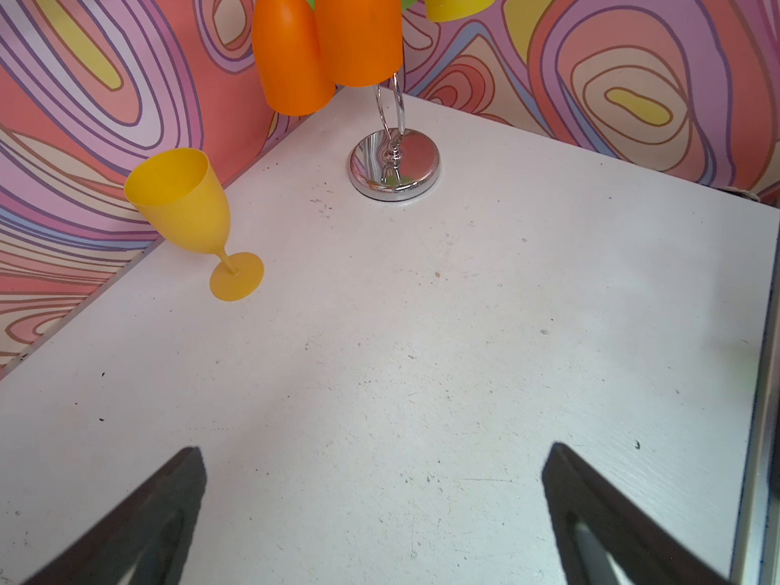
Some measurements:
fingertips to the yellow goblet near [176, 172]: 0.38 metres
